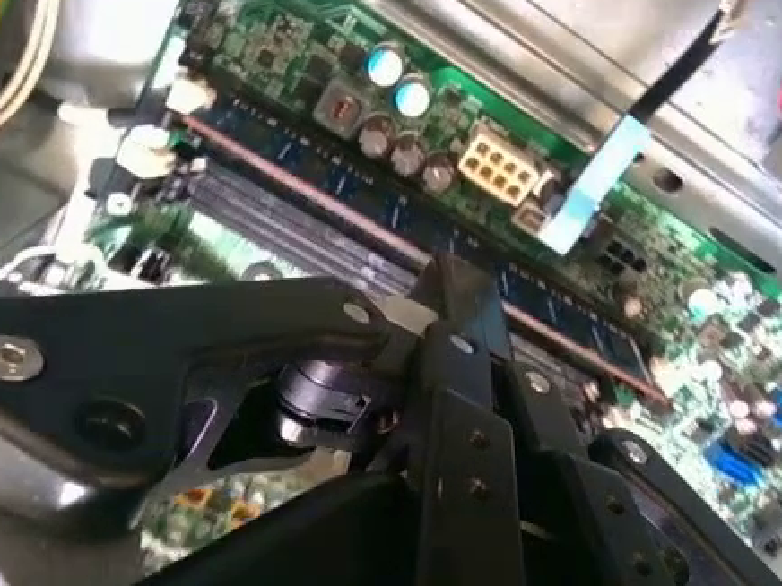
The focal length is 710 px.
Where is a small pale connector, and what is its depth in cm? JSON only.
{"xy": [501, 169], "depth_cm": 17.5}
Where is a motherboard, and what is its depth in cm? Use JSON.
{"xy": [314, 142], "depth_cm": 18.7}
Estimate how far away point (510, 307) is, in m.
0.183
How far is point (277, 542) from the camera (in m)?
0.072
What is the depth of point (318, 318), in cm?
10.7
